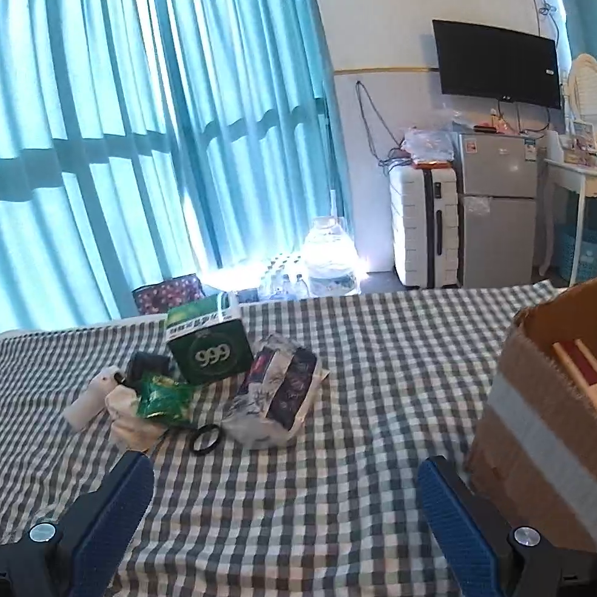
Prompt: Determine the physical width of the cardboard box at pixel <207, 340>. In centimetres, please. Roughly is fine. Number only.
Response: 9

Prompt: The cardboard box at pixel <207, 340> vs the white suitcase, which is nearer the lens?
Response: cardboard box

